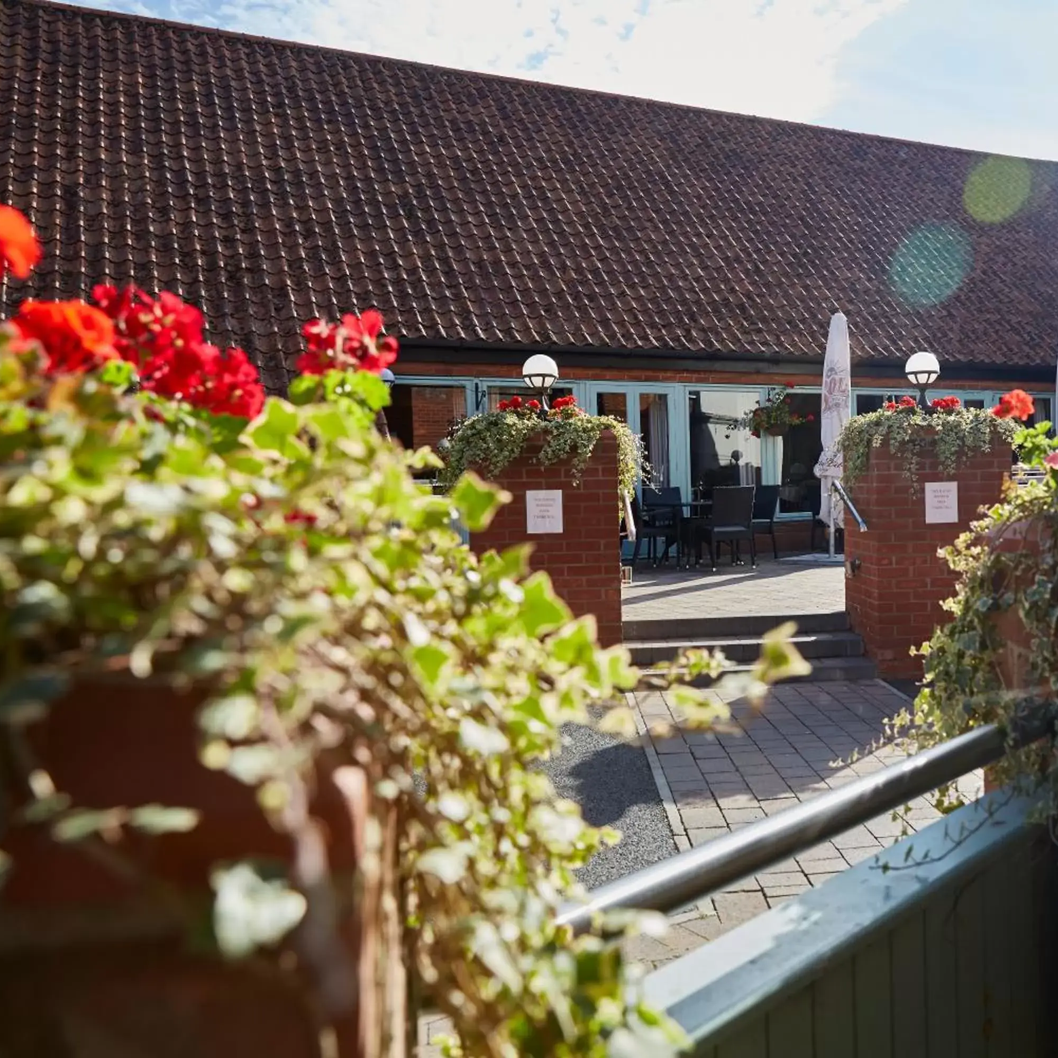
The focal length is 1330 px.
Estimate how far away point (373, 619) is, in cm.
248.5
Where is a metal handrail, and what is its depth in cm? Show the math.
Position in the image: (800, 828)
Endpoints: (562, 923), (1043, 723)
Span in the image = sqrt((1043 - 562)^2 + (923 - 723)^2) = 521 px
True span ≈ 121.6 cm
Distance from the camera = focal length * true span / span in the image = 1330 * 121.6 / 521 = 310.4 cm
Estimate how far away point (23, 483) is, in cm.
233.5
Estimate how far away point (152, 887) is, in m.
2.302
